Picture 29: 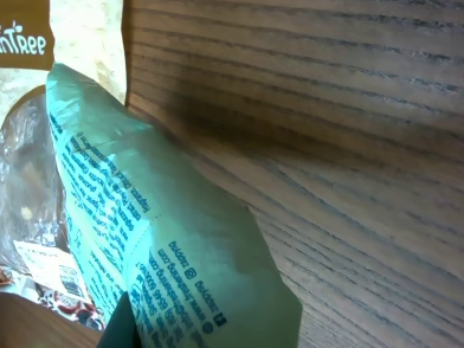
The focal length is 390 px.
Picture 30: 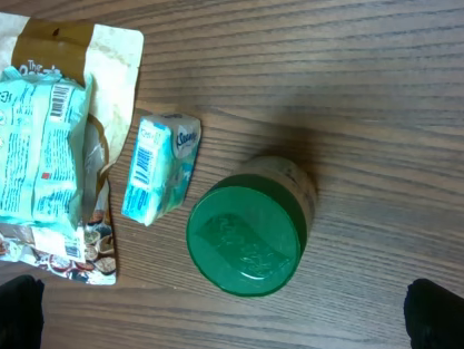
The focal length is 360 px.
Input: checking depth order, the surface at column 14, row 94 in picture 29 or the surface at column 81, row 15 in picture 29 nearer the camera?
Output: The surface at column 81, row 15 in picture 29
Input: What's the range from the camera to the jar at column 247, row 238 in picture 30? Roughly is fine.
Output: 20 cm
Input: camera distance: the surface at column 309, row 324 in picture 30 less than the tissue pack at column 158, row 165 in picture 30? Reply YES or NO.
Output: NO
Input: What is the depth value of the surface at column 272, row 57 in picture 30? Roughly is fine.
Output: 25 cm
